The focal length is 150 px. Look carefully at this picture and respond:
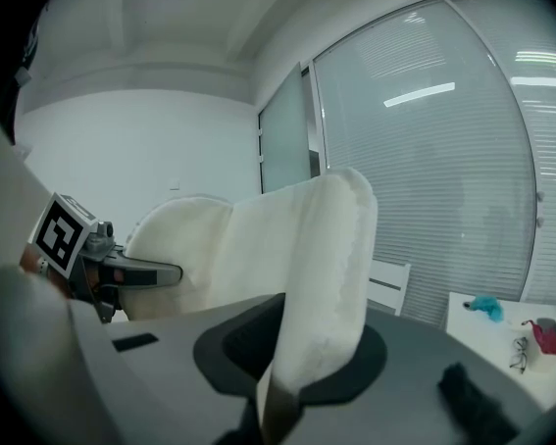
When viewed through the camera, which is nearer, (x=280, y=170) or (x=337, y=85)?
(x=337, y=85)

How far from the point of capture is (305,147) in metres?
0.953

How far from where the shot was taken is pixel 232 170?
1629 mm

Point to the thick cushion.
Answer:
(320, 267)

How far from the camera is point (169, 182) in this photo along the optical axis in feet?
4.277

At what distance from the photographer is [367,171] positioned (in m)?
0.718

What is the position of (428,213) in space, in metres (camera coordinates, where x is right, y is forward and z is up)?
(0.677, 0.481, 0.041)

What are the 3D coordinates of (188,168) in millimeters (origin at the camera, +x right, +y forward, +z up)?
(-943, 1394, 563)

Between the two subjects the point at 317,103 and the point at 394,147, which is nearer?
the point at 394,147

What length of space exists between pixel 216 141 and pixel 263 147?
551mm

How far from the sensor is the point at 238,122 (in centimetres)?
161.8

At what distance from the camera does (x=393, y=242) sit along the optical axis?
24.95 inches

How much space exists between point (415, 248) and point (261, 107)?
2.077 meters

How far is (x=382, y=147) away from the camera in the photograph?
618 mm

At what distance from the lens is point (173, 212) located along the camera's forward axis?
0.637 feet

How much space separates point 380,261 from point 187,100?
2374mm

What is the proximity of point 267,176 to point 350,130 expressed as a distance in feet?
3.338

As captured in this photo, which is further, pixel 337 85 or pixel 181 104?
pixel 181 104
